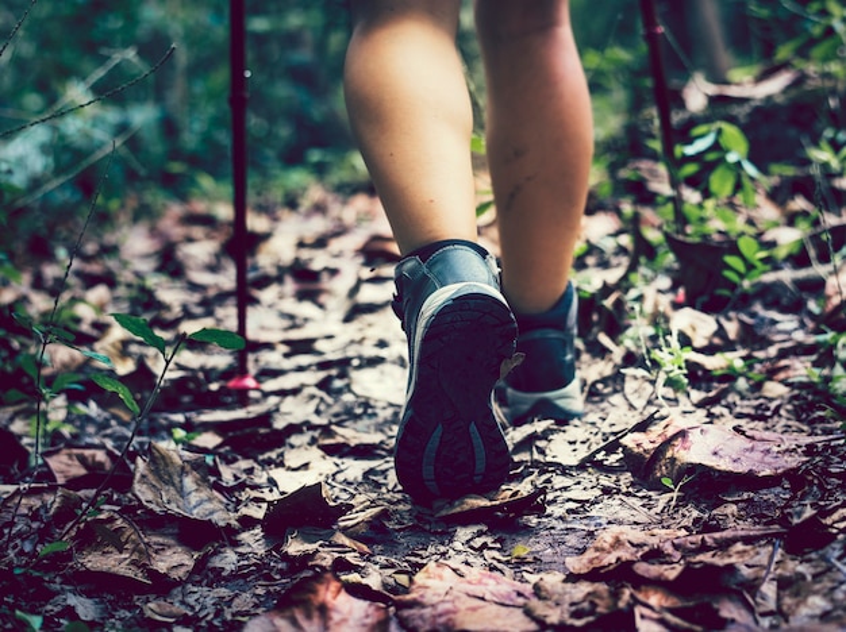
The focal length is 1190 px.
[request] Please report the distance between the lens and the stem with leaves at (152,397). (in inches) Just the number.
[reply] 39.9
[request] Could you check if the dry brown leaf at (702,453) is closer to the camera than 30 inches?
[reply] no
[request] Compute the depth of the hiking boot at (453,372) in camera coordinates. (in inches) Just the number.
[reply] 42.3
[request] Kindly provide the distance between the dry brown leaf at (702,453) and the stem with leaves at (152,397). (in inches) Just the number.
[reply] 19.7
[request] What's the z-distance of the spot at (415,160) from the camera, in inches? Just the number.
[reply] 43.8
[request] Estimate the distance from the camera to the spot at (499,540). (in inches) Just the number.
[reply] 41.7
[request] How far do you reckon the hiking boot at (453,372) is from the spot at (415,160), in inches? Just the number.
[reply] 8.0
